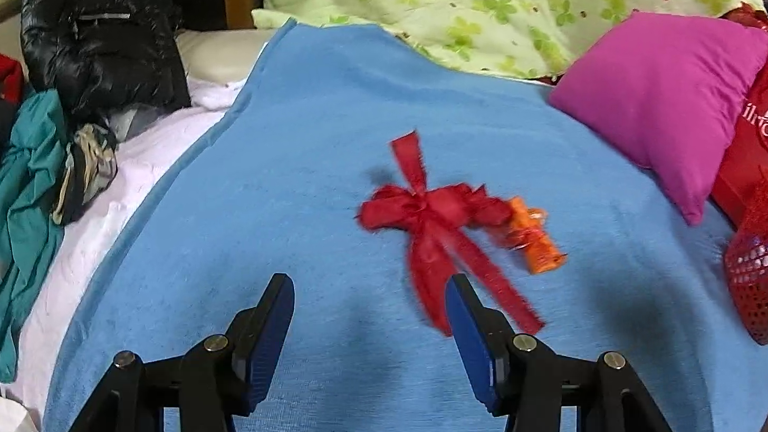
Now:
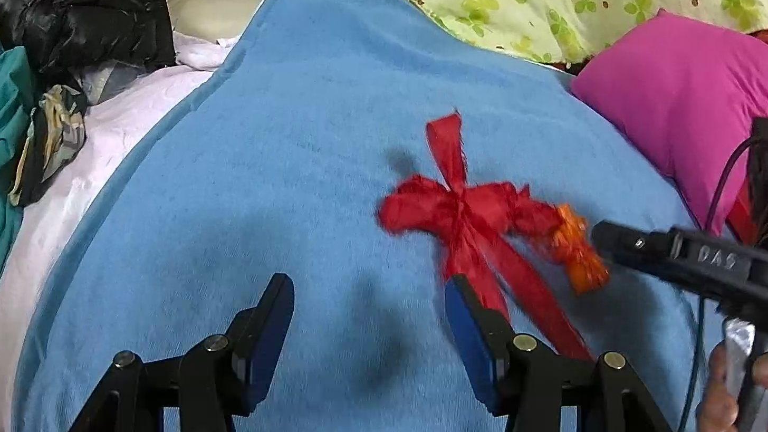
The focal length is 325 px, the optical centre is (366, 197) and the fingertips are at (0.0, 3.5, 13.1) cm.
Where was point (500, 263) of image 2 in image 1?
[460, 251]
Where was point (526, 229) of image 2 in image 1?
[483, 221]
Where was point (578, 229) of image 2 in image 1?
[531, 218]
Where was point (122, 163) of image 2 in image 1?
[152, 189]
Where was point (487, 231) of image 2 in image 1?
[447, 225]
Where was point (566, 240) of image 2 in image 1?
[520, 228]
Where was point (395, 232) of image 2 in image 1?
[372, 230]
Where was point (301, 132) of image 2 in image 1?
[298, 158]
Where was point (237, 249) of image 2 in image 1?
[244, 256]
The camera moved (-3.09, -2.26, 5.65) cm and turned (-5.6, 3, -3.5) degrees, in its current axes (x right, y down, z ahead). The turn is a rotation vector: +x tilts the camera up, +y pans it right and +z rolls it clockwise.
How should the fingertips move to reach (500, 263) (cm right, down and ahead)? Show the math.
Match in image 1: (460, 251)
Lens distortion: too large to triangulate
Depth ~ 19.8 cm
Right of the camera ~ 8.8 cm
Down from the camera ~ 4.4 cm
Offset = (right, down, depth) - fingertips = (8.8, 4.4, 19.8) - (0.0, 3.5, 13.1) = (8.8, 0.9, 6.7) cm
Would closing now pinch that exact spot? no
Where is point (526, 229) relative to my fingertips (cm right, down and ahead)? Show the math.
Match in image 1: (483, 221)
Lens distortion: too large to triangulate
Depth ~ 21.5 cm
Right of the camera ~ 11.6 cm
Down from the camera ~ 2.4 cm
Offset = (right, down, depth) - fingertips = (11.6, 2.4, 21.5) - (0.0, 3.5, 13.1) = (11.6, -1.1, 8.4) cm
Would closing now pinch that exact spot? no
